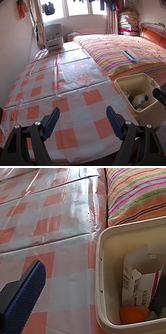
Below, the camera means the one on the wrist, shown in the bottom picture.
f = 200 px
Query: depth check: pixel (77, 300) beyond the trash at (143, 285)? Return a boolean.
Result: False
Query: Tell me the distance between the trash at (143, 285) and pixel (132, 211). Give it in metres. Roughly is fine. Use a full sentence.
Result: The estimated distance from pixel (132, 211) to the trash at (143, 285) is 0.14 m.
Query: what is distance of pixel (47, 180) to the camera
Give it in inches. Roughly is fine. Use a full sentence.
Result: Relative to the camera, pixel (47, 180) sits at a depth of 23 in.
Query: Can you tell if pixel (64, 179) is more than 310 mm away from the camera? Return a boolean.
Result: True
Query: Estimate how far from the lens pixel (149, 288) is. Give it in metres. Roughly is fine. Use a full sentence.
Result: The range from the camera to pixel (149, 288) is 0.31 m.
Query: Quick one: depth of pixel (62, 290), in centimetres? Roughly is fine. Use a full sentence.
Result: Pixel (62, 290) appears at a camera distance of 26 cm.
